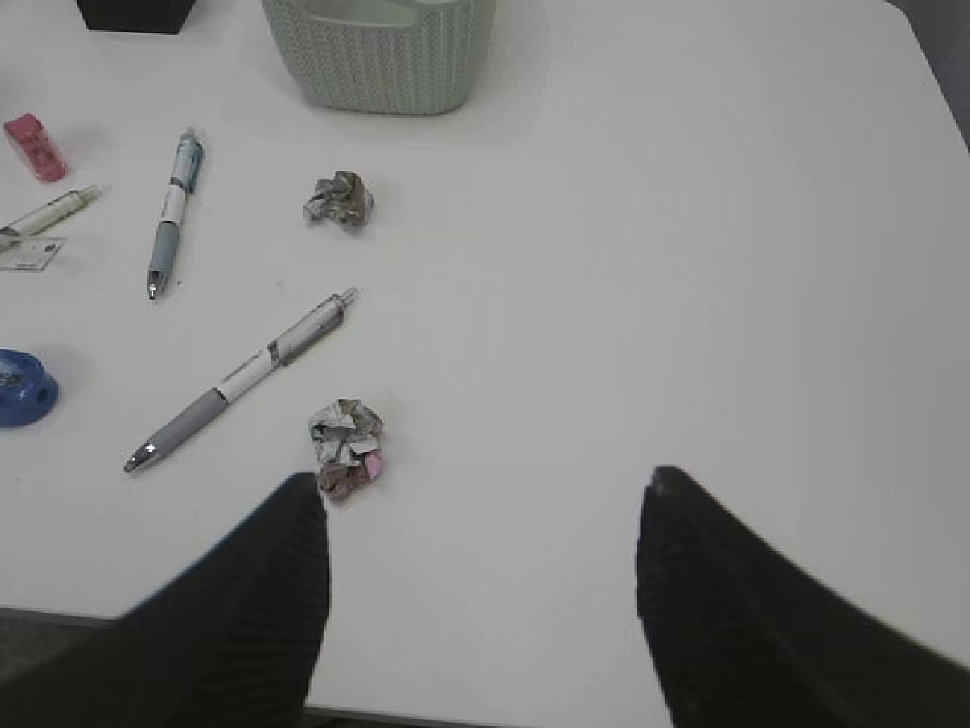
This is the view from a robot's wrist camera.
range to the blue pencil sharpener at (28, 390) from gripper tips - 0.33 meters
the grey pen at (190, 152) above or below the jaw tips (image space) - Above
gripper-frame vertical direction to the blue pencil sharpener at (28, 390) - Down
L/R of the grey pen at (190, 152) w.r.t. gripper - Left
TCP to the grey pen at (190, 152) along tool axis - 0.40 meters
